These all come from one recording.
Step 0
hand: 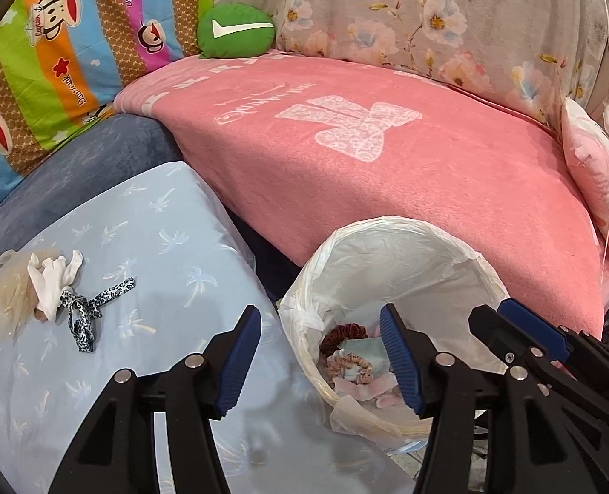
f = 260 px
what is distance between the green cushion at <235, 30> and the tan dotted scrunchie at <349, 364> approximately 122.9 cm
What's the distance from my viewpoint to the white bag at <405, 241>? approximately 32.3 cm
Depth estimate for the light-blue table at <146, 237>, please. approximately 31.4 cm
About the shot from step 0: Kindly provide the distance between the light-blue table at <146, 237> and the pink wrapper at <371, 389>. approximately 37.4 cm
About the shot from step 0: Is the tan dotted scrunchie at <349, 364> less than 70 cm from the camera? yes
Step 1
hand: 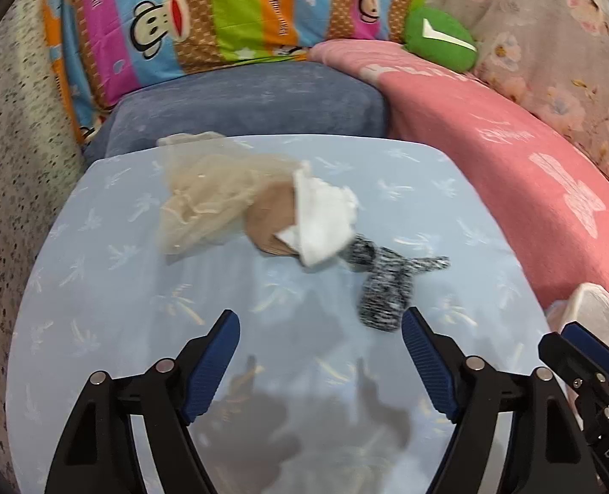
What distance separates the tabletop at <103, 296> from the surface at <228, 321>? approximately 20.9 cm
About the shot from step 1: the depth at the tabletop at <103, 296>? approximately 21.0 cm
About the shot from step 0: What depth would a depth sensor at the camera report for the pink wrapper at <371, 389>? approximately 31.3 cm
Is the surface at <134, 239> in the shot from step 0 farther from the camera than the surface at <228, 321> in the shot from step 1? yes
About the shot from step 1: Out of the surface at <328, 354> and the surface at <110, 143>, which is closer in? the surface at <328, 354>
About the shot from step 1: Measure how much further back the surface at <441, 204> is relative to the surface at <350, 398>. approximately 13.8 cm
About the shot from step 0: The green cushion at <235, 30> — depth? approximately 79.8 cm
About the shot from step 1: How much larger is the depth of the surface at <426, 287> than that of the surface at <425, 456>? approximately 9.6 cm
